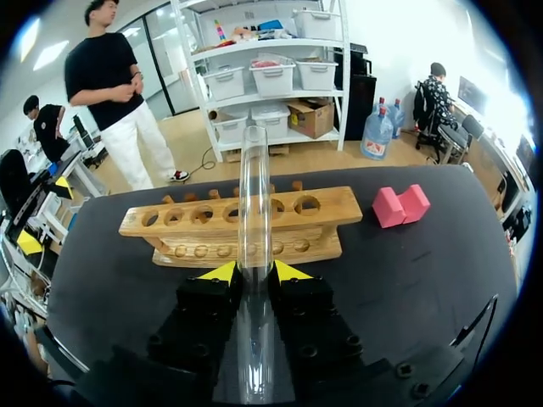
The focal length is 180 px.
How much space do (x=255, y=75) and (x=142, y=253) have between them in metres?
1.164

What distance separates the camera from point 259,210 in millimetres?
104

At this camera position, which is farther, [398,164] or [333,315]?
[398,164]

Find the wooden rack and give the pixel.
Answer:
(165, 220)

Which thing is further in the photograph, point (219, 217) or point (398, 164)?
point (398, 164)

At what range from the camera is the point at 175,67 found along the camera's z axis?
7.530 feet

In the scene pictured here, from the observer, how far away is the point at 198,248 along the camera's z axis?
0.676 feet

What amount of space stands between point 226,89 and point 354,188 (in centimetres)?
122.4

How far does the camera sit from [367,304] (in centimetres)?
14.6

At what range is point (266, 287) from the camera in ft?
0.304

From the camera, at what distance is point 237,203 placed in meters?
0.156

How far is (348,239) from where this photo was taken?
0.671 feet

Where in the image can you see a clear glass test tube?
[254,194]

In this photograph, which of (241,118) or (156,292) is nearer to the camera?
(156,292)

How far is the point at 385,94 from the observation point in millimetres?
1416

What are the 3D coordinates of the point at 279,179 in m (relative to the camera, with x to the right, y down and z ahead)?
(0.031, -0.030, 0.293)

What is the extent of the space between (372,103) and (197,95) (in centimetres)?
154.5

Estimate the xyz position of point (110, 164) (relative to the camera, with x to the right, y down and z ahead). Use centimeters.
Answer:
(-251.7, -54.7, 219.9)

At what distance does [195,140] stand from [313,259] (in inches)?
86.87

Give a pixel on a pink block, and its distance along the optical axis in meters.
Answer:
[400,207], 0.179 meters
